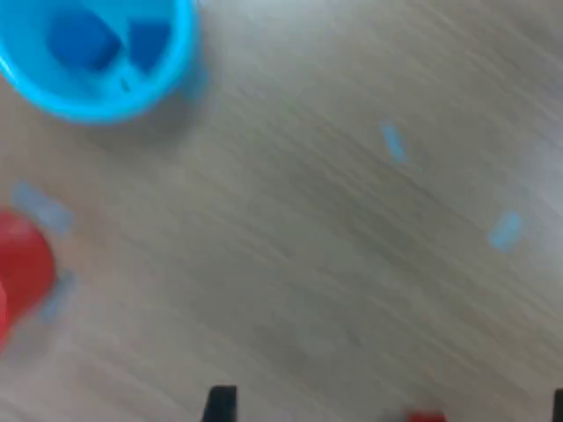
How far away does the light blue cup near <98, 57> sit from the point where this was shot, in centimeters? 31.8 centimeters
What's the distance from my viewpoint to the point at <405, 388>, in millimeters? 371 millimeters
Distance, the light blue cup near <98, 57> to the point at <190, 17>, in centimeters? 9.0 centimeters
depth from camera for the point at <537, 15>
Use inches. 12.1 inches
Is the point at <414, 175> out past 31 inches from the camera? no
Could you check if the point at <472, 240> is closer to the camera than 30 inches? yes
